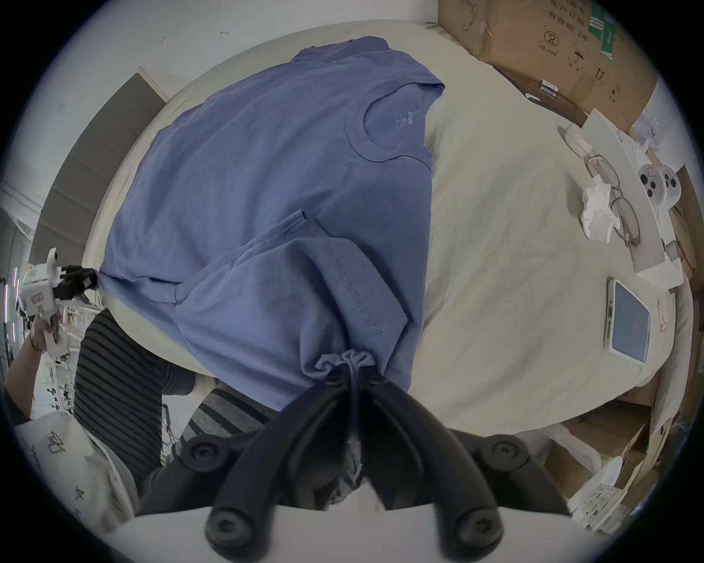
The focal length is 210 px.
The spot at pixel (452, 178) sits 0.142 metres from the camera.
The spot at pixel (437, 186) has a depth from the camera of 0.141 metres.
The spot at pixel (243, 369) appears at a camera distance of 0.127 metres.
The distance between the camera and the spot at pixel (225, 294) comes out to 0.135 metres.
The depth of the spot at pixel (389, 195) is 0.142 metres.
The spot at pixel (406, 293) has a depth from the camera of 0.129 metres.
